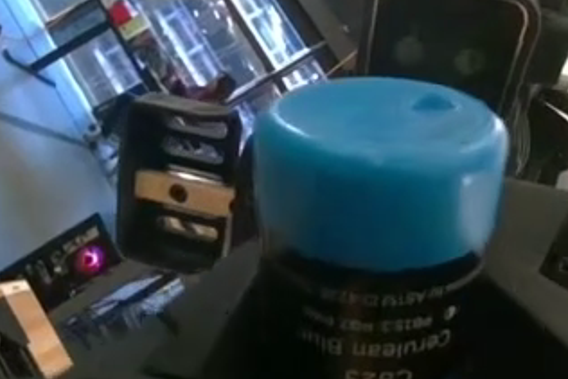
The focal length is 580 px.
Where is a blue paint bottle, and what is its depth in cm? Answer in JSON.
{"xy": [380, 148], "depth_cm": 6.6}
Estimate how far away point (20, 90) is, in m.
3.690
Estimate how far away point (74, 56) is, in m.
4.279
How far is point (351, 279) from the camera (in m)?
0.069
